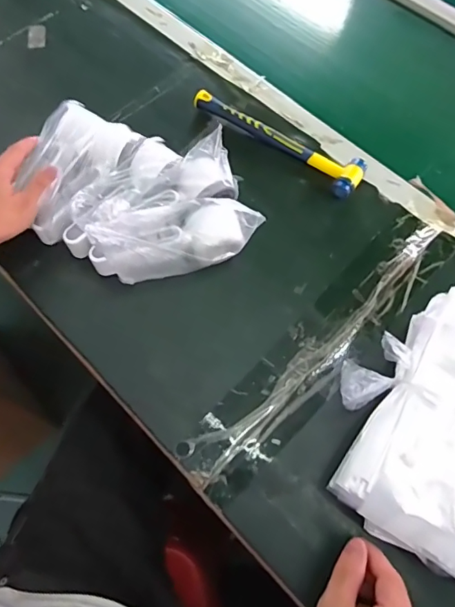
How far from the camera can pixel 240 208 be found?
20.21 inches

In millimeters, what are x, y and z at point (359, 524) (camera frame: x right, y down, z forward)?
(122, 204, 449)

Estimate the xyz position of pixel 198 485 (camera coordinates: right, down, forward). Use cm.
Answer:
(-2.8, 17.5, 45.8)

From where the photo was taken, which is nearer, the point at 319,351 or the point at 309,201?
the point at 319,351

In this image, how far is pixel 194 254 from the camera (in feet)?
1.688

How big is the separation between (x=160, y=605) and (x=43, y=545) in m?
0.160

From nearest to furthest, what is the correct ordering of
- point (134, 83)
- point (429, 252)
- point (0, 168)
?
point (0, 168), point (429, 252), point (134, 83)

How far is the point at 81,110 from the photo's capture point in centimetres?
55.0

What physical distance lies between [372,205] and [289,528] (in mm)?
380

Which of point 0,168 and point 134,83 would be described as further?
point 134,83

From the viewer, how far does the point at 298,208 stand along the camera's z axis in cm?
58.0

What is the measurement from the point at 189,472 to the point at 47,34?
0.657 meters

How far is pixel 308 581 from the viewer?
0.426m

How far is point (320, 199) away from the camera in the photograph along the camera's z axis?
58.5 centimetres

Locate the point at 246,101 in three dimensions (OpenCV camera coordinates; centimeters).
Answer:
(2.6, -28.3, 63.9)

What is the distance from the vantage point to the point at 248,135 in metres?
0.605

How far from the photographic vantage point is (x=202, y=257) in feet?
1.674

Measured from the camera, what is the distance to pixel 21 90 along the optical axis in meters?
0.638

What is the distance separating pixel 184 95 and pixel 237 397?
42.9 cm

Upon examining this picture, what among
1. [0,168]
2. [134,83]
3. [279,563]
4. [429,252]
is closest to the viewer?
[279,563]

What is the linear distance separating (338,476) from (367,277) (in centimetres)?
22.9

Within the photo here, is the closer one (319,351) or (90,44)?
(319,351)

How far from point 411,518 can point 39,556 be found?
43.7cm
